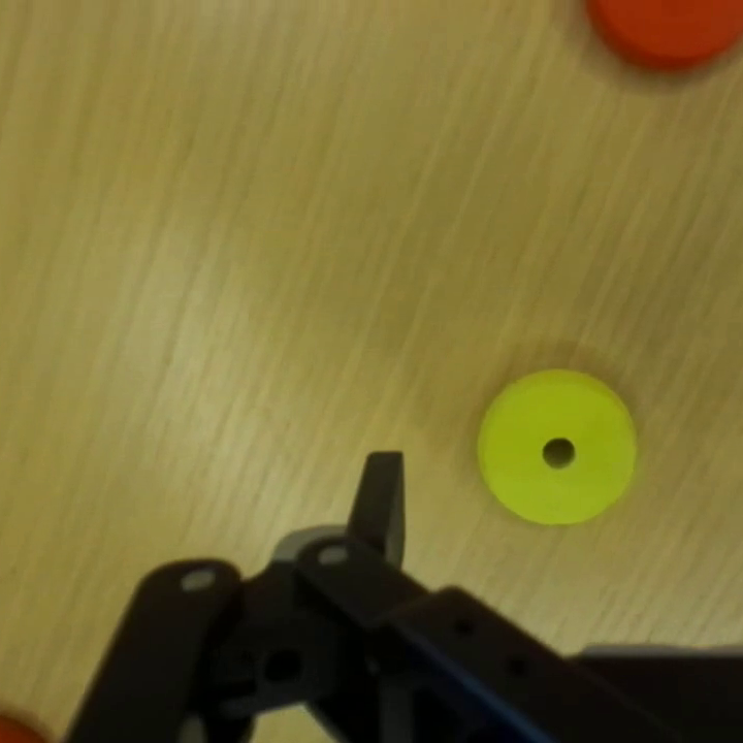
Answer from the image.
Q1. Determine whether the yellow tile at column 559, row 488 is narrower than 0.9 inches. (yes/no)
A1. No.

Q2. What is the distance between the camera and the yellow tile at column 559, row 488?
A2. Approximately 175 millimetres.

